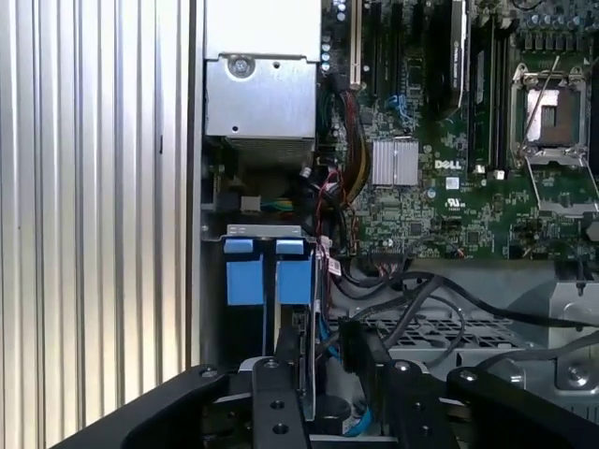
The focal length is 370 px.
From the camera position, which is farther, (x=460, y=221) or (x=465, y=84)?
(x=460, y=221)

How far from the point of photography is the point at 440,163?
363 mm

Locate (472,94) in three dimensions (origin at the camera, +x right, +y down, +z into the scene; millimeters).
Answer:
(167, -131, 355)

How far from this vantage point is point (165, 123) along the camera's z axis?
1.207 feet

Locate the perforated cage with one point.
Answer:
(448,338)

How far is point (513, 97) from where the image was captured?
0.364m

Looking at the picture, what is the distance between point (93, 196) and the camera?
1.190ft

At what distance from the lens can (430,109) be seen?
0.354 meters

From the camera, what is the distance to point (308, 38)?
0.210 metres

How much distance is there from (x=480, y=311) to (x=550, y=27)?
0.947 ft

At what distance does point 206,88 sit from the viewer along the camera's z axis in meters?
0.208

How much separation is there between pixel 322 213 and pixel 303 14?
152 millimetres

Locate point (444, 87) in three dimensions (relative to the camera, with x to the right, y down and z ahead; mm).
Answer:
(120, -118, 305)

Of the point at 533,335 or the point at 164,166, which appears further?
the point at 164,166

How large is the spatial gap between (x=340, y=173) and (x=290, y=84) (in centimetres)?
11.2

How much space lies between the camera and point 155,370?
1.217 feet

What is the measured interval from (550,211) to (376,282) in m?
0.193

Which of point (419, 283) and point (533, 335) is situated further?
point (419, 283)
